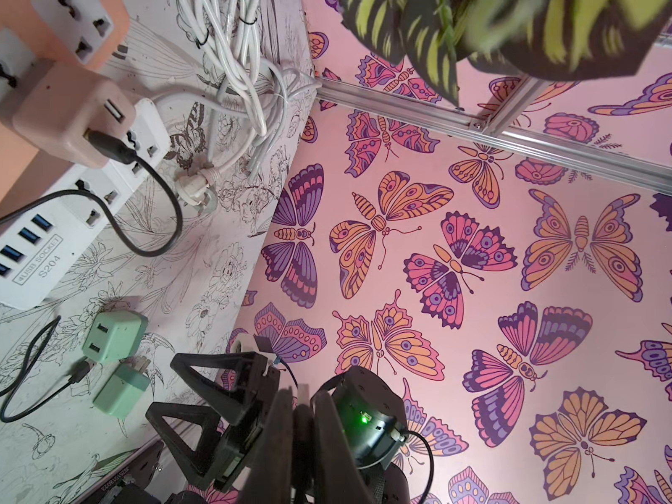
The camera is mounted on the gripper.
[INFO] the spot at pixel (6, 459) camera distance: 20.7 centimeters
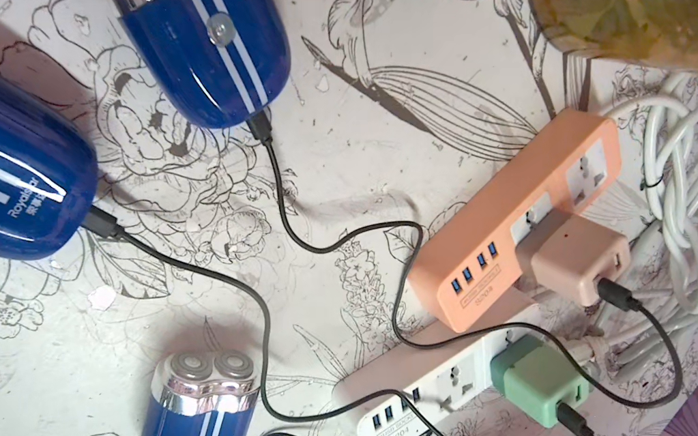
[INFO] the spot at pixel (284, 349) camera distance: 27.4 centimeters
